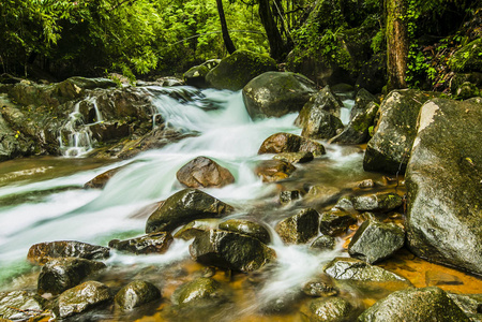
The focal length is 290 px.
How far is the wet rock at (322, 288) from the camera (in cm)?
289.1
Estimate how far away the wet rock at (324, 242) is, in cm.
366.0
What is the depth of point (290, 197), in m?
4.910
